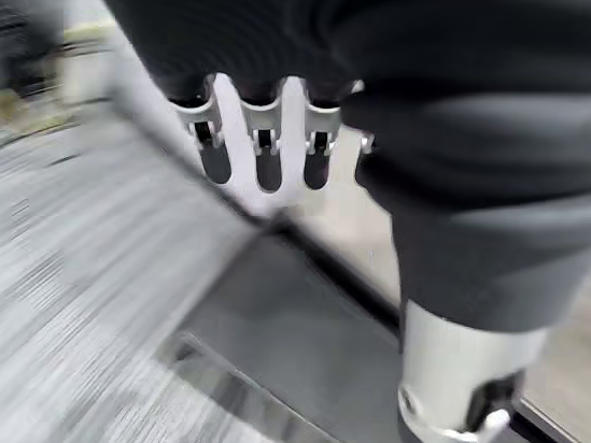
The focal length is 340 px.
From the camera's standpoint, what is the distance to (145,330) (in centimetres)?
76.0

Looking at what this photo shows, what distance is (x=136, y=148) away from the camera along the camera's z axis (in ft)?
3.282

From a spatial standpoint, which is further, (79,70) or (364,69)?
(79,70)

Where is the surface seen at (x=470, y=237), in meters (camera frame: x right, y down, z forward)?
(0.037, 0.003, 0.070)

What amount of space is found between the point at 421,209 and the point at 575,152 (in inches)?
1.12

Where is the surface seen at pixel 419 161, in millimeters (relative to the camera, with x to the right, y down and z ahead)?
(26, -13, 72)

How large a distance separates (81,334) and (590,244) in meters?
0.845

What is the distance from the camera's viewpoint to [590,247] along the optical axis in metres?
0.066

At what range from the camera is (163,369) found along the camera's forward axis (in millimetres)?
733

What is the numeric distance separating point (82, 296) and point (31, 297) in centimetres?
8.6

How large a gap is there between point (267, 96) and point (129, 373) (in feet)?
2.471

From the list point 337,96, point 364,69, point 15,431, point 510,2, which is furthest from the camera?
point 15,431

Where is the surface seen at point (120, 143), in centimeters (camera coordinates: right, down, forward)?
(-48.3, -21.2, 98.4)

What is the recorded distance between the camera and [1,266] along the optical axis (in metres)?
0.711

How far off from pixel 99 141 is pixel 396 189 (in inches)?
41.55

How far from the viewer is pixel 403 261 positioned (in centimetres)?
9.9

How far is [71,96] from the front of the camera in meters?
0.953

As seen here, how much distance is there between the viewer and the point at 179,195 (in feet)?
3.236

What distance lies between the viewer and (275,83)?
5.32 inches

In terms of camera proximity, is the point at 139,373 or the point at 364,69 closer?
the point at 364,69

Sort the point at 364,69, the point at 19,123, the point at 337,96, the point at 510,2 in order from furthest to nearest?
the point at 19,123 > the point at 337,96 > the point at 364,69 > the point at 510,2

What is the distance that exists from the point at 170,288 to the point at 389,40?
2.836 ft

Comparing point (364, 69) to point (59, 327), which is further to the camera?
point (59, 327)
